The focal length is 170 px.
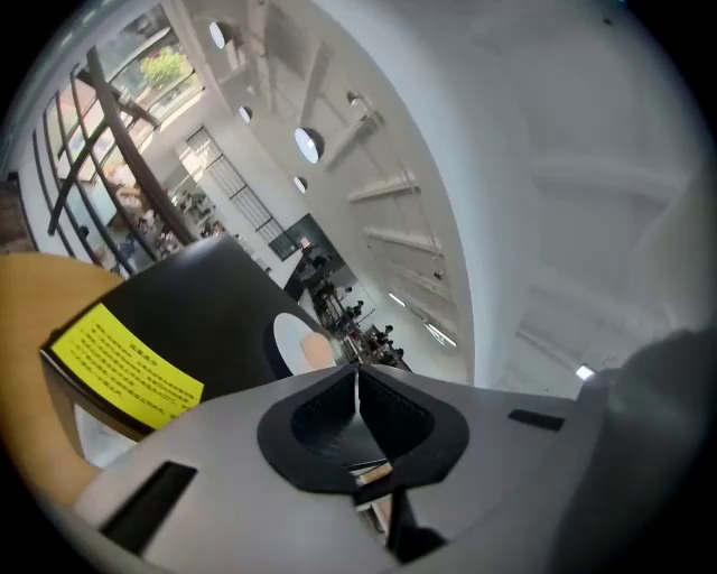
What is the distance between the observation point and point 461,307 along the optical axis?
1.436 m

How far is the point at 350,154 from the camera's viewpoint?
3.238m

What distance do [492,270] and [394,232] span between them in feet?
10.676

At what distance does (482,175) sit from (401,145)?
594 millimetres

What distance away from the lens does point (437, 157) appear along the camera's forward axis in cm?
71.2

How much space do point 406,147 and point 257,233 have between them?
534.5cm

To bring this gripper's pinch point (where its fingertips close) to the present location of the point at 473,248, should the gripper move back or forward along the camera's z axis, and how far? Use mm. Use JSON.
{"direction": "forward", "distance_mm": 929}

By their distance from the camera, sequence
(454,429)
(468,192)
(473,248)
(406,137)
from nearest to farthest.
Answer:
(454,429) < (406,137) < (468,192) < (473,248)

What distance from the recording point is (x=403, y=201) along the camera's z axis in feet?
10.621

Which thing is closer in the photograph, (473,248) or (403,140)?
(403,140)

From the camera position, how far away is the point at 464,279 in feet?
3.824

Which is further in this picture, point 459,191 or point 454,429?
point 459,191

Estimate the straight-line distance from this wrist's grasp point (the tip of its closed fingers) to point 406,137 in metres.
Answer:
1.049

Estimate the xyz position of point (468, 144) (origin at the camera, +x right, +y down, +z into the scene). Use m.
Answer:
(0.694, -0.853, 0.746)

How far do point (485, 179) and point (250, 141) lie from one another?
19.228ft

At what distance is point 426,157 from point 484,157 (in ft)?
1.784

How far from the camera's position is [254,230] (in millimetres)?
4766

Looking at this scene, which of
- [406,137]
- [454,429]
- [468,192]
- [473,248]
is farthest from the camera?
[473,248]

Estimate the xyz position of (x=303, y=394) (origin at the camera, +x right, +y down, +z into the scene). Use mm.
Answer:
(-24, 51, 68)

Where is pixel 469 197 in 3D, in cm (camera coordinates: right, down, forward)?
(71.7, -53.6, 87.8)

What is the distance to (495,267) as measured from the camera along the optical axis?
4.110 feet

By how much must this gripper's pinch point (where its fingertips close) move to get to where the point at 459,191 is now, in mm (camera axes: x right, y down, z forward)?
(606, -596, 723)

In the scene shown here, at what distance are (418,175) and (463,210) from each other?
13.56 inches

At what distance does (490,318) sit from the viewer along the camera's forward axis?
157.7 centimetres

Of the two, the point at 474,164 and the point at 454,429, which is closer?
the point at 454,429

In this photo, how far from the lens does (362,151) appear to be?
293.0 centimetres
